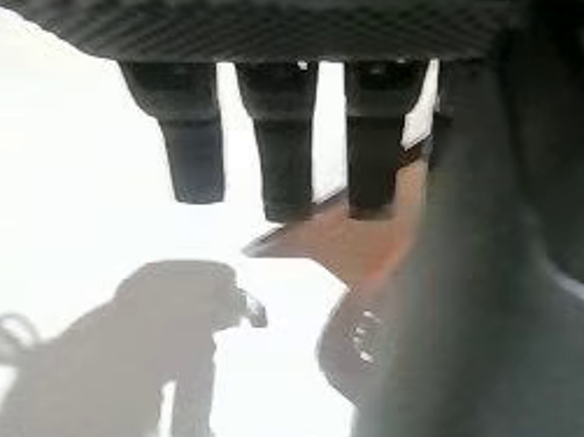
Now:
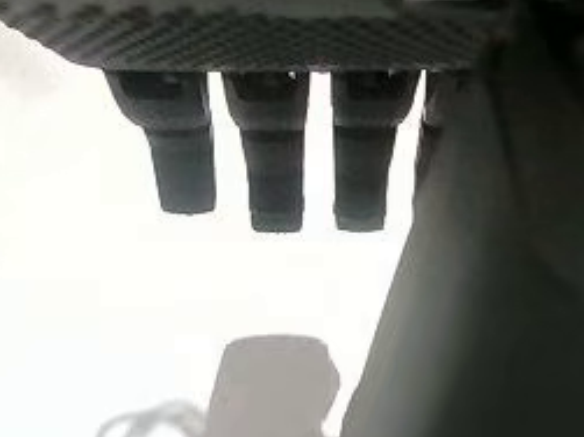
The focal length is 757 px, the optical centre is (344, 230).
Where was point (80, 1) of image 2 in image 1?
on the gripper
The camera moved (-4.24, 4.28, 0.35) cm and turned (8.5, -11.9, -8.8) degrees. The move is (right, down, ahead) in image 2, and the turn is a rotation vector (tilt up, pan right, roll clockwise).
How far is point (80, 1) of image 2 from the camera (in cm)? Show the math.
In image 1: it moves with the camera, so can't triangulate
Depth ≈ 7.1 cm
